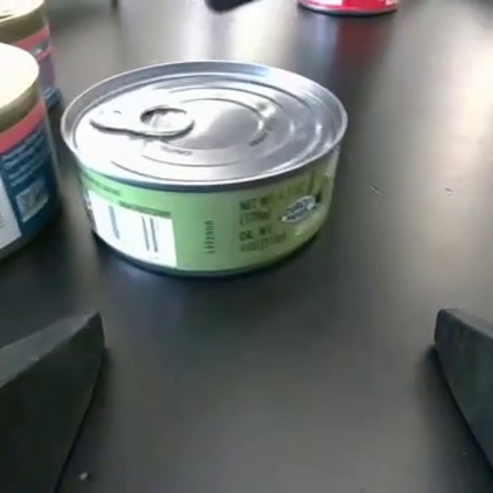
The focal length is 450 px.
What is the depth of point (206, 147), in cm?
11.8
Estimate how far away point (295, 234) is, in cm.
12.6
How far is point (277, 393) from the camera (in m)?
0.100
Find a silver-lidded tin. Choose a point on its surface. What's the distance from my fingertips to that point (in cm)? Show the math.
Where the fingertips would meet: pixel (270, 328), depth ~ 11.0 cm
Silver-lidded tin: pixel (203, 138), depth ~ 12.1 cm
Ahead = object depth - fingertip depth = 12.1 - 11.0 = 1.1 cm
Right of the fingertips ~ -1.7 cm
Down from the fingertips ~ -4.9 cm
Straight-line distance = sqrt(ahead**2 + right**2 + down**2) = sqrt(1.1**2 + (-1.7)**2 + (-4.9)**2) = 5.3 cm
